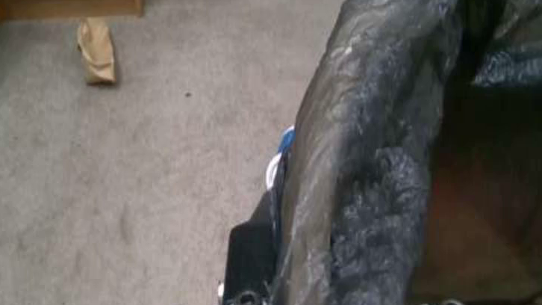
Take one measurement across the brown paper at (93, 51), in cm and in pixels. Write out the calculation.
Actual span ≈ 7.6 cm
Opposite edges: (82, 54), (113, 48)
Span in pixels = √((113 - 82)² + (54 - 48)²) = 32 px
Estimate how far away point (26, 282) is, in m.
0.632
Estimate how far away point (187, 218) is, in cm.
72.8
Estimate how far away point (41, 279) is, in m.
0.636
